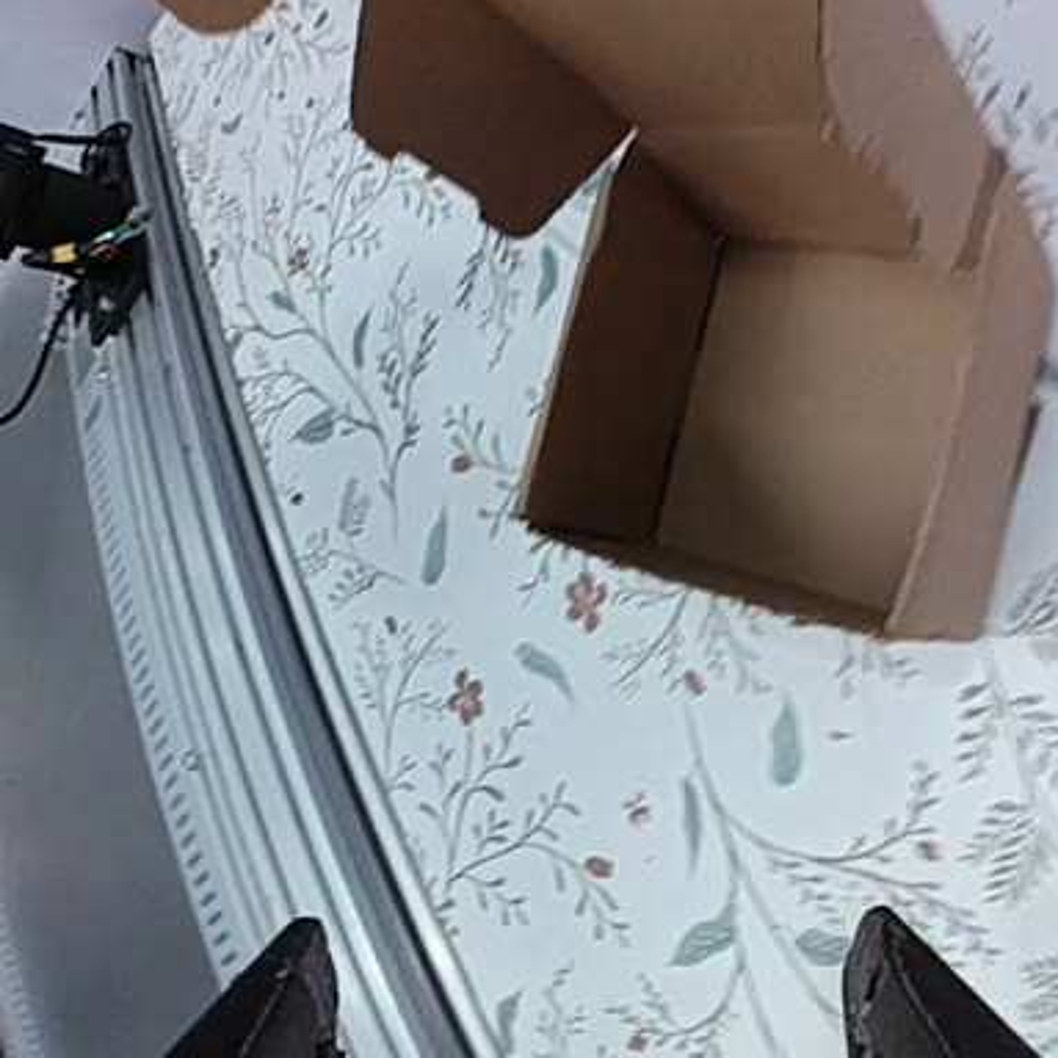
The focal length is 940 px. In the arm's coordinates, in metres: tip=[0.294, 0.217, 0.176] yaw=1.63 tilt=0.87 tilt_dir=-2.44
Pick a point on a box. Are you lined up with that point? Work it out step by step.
Box: pixel (785, 421)
Spot straight below the gripper: (955, 788)
Gap right in the picture ≈ -0.043 m
Gap up in the picture ≈ 0.106 m
Picture right, in the arm's axes = (cos(yaw), sin(yaw)) = (cos(1.63), sin(1.63)) = (-0.059, 0.998)
Picture up, in the arm's axes = (-sin(yaw), cos(yaw)) = (-0.998, -0.059)
Move = gap right × picture right + gap up × picture up = -0.043 × (-0.059, 0.998) + 0.106 × (-0.998, -0.059) = (-0.103, -0.049) m
Goal = tip + move = (0.294, 0.217) + (-0.103, -0.049) = (0.191, 0.168) m
Length of the move = √((-0.103)² + (-0.049)²) = 0.114 m
Lined up (within 0.02 m)? 0.114 ≥ 0.02, so no
